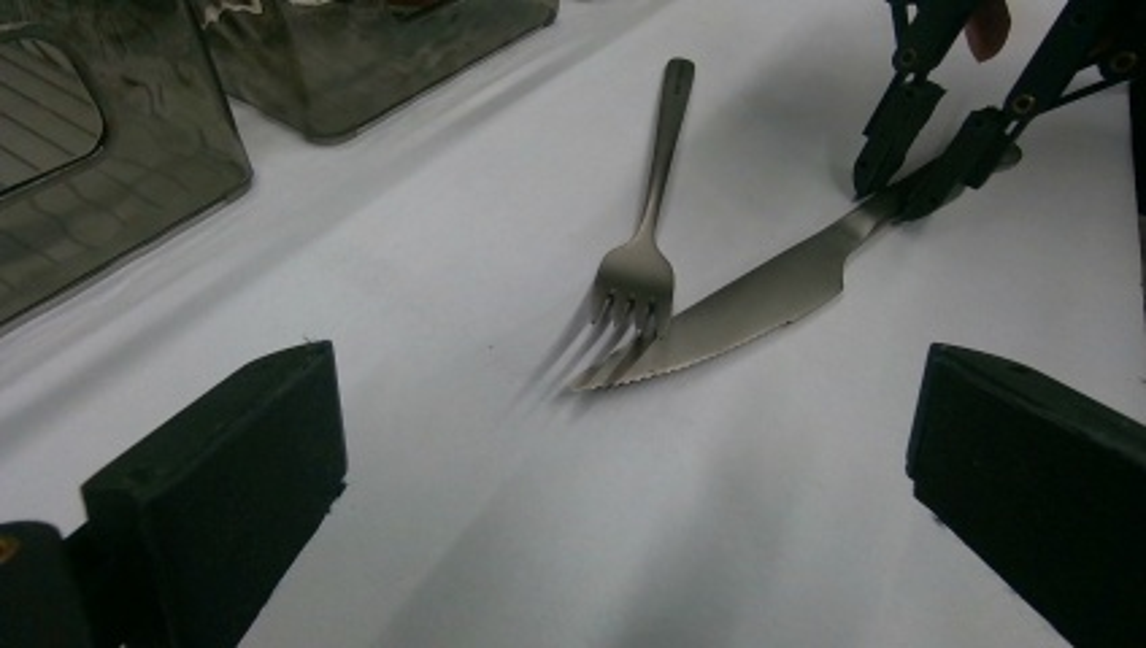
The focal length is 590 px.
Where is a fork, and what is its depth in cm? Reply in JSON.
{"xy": [633, 279], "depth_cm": 17.9}
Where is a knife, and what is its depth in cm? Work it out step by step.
Position in the image: (793, 282)
Opposite edges: (749, 273), (780, 324)
Apparent size = √((780 - 749)² + (324 - 273)²) = 60 px
Physical size ≈ 1.9 cm
Depth = focal length × physical size / apparent size = 590 × 1.9 / 60 = 18.7 cm
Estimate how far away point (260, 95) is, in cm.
20.6
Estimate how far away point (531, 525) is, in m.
0.129
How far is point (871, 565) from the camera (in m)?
0.132
